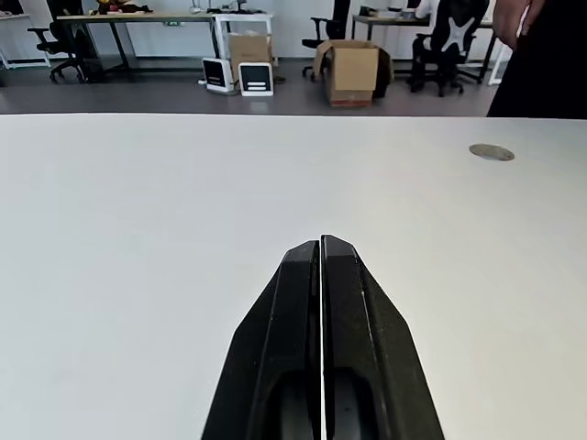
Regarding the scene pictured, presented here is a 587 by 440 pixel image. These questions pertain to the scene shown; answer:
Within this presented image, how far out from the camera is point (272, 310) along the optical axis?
0.06 m

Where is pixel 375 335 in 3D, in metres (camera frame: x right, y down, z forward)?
(0.016, 0.022, 0.059)

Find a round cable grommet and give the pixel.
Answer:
(492, 152)

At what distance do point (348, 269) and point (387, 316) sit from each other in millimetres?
16

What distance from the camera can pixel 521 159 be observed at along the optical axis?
370 mm

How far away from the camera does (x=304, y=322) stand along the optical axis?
0.06m

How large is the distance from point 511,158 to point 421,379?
432 millimetres

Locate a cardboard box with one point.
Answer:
(353,71)

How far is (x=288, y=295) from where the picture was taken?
68mm

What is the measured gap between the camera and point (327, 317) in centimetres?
6.3

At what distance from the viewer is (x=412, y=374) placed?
0.05 m

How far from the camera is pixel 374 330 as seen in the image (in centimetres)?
6.0

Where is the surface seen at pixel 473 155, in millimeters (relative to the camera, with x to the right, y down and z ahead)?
(237, -106, 378)

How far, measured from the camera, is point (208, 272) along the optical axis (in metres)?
0.21
